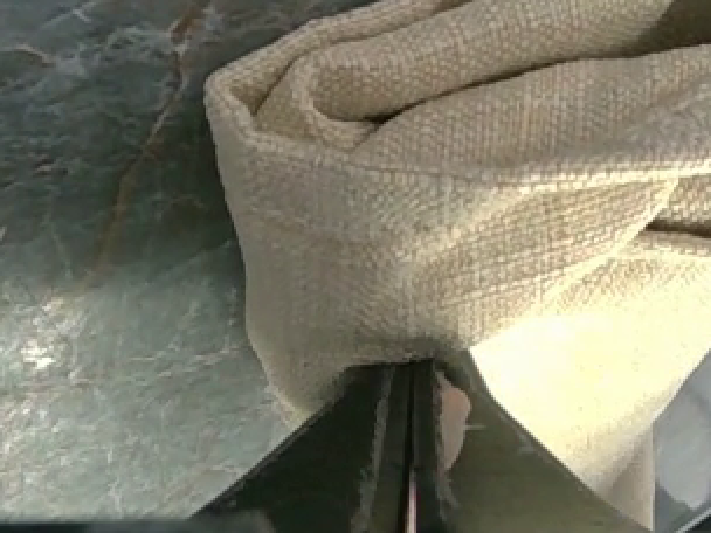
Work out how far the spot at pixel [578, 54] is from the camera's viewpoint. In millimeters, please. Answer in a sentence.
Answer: The spot at pixel [578, 54] is at a depth of 115 mm.
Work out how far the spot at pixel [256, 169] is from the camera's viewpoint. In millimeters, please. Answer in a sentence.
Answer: The spot at pixel [256, 169] is at a depth of 104 mm.
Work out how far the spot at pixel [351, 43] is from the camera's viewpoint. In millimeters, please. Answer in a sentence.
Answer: The spot at pixel [351, 43] is at a depth of 108 mm.
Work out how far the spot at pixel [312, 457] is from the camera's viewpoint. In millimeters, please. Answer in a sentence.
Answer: The spot at pixel [312, 457] is at a depth of 92 mm.
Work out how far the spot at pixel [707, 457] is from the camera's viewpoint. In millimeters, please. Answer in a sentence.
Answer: The spot at pixel [707, 457] is at a depth of 507 mm.
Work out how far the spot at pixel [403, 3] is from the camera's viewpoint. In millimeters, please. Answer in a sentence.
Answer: The spot at pixel [403, 3] is at a depth of 110 mm.
